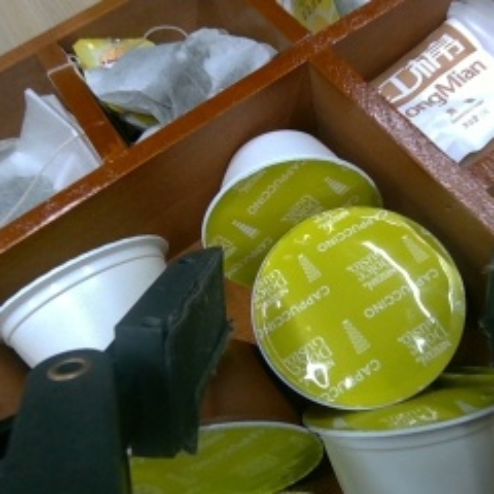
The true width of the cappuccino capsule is 2.0 inches.
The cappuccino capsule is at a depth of 4.2 inches.
